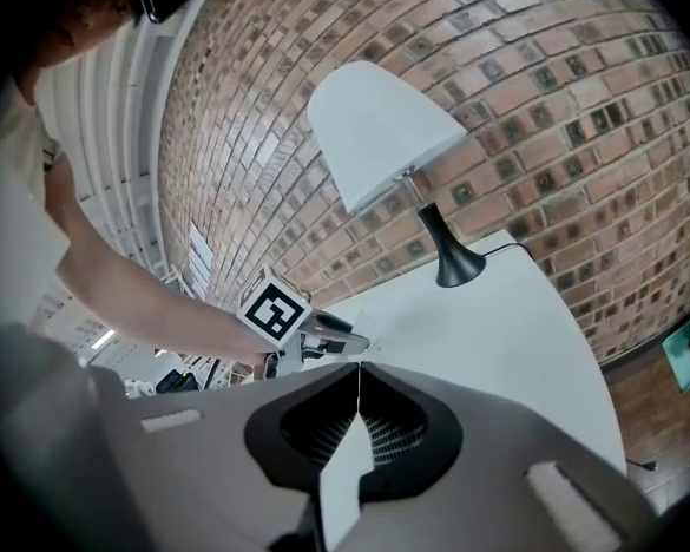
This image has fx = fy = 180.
> Depth reading at pixel (234, 175)? Report lengths in cm.
58.2
> I'm trying to tell which is farther from the camera, pixel (487, 263) or pixel (372, 275).
pixel (372, 275)
> Camera-to-pixel (479, 137) range? Report lengths in cm.
23.4
> i need the depth for pixel (234, 296)
Report lengths in cm.
114.6
> Could you check if pixel (228, 349) is closer to the camera than 39 cm?
Yes.
> Tell me the distance from the viewpoint to pixel (407, 293). Report lengths in cm.
36.4
> Please give distance of pixel (228, 349) from pixel (234, 296). Report lengths in cm.
114.1
> Judging from the image, how far is pixel (487, 263) from pixel (234, 175)? Report lengths in cm.
83.3
